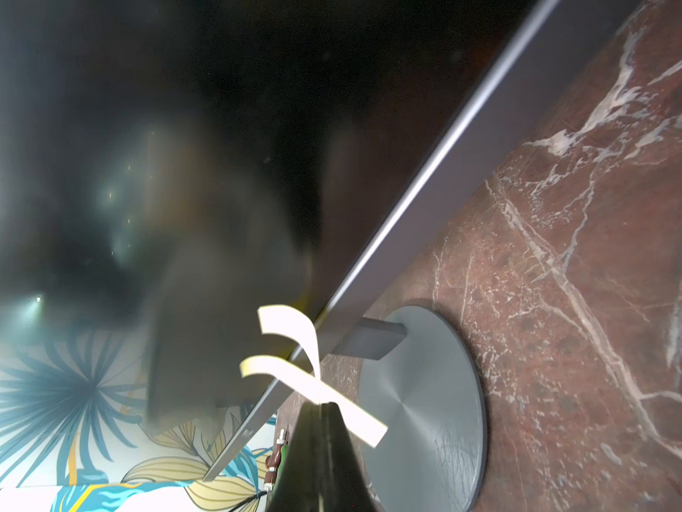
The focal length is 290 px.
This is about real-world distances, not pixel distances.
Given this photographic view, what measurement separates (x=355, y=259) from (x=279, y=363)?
0.076m

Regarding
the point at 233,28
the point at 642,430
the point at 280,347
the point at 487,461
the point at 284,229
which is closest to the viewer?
the point at 233,28

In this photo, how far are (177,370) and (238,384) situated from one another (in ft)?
0.118

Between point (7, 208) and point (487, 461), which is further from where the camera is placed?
point (487, 461)

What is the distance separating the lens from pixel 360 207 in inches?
3.13

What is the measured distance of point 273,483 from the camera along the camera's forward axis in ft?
2.004

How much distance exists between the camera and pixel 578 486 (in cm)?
18.5

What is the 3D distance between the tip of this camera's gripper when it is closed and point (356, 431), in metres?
0.051

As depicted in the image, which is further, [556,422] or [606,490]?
[556,422]

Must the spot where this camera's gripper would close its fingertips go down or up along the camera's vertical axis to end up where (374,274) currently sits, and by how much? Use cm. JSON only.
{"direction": "up", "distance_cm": 4.3}

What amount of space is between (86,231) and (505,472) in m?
0.285

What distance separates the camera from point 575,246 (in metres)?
0.216

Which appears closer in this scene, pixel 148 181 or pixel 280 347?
pixel 148 181

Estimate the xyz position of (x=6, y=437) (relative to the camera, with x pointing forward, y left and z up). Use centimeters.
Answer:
(18.9, 24.2, -12.3)

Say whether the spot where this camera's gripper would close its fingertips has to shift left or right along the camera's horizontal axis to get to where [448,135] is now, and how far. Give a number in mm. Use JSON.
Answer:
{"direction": "right", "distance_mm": 32}

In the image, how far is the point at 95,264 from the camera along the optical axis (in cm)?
8.1

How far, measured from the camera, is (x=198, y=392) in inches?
6.48

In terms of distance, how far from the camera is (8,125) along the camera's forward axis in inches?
2.03

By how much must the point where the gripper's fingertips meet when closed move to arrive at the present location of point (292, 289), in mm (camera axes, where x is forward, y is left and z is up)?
(7, 10, 38)

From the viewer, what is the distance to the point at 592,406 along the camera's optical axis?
0.188 metres

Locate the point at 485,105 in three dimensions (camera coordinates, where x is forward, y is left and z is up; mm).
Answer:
(63, -30, 30)

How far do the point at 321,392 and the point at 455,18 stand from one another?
5.30 inches

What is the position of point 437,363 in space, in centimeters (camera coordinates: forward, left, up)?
(28.5, -9.1, -9.6)

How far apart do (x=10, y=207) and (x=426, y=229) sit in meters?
0.108

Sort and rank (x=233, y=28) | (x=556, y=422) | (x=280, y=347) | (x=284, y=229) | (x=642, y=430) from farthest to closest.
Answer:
(x=556, y=422), (x=642, y=430), (x=280, y=347), (x=284, y=229), (x=233, y=28)

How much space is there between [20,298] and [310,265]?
0.097 meters

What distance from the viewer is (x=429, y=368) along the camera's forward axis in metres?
0.293
